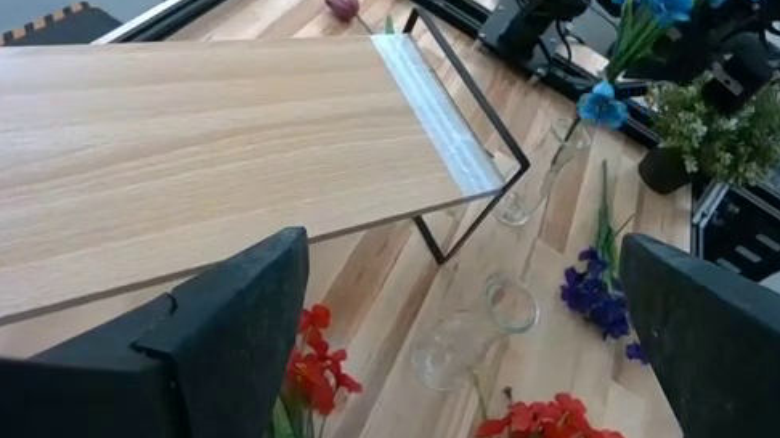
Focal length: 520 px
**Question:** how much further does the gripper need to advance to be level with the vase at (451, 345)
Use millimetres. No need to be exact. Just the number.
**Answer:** 299

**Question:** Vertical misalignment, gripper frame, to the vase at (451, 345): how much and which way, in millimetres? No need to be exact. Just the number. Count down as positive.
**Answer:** 263

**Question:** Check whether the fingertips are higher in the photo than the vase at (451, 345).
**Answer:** yes

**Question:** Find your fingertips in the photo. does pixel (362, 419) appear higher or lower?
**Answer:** lower

